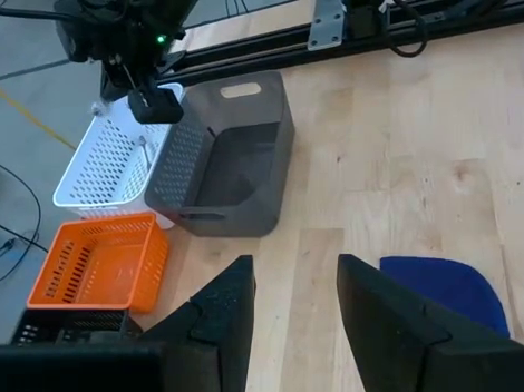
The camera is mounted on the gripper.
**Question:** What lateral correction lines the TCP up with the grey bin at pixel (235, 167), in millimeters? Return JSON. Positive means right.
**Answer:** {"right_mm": -43}

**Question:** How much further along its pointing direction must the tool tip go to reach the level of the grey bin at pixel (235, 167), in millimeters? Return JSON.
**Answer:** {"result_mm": 373}

